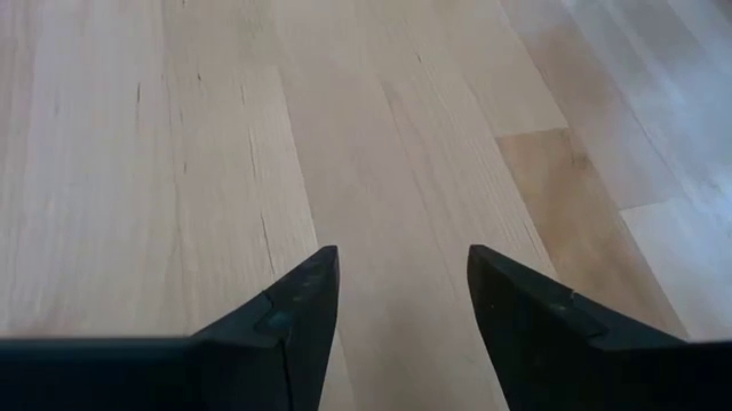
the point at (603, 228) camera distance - 6.7 inches
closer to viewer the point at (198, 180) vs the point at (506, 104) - The point at (198, 180)
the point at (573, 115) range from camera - 7.9 inches
